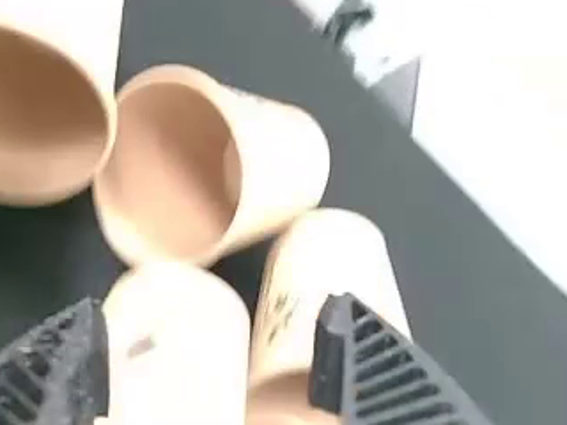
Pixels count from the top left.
### For this image, is the camera closer to pixel (140, 215) or not, when compared with pixel (16, 185)?
no

### I want the one farther from the camera, pixel (346, 238) or pixel (303, 32).
pixel (303, 32)

### How far away from the viewer does pixel (303, 197) sit?
around 349 mm

### camera to pixel (300, 261) distance pls
around 333 mm

### What is the Euclidean distance between pixel (303, 32) and pixel (346, 238)?
around 191 mm

### Let me know the depth of pixel (497, 277).
around 529 mm

### What is the Euclidean distance between pixel (140, 215) and pixel (16, 185)?
around 60 mm

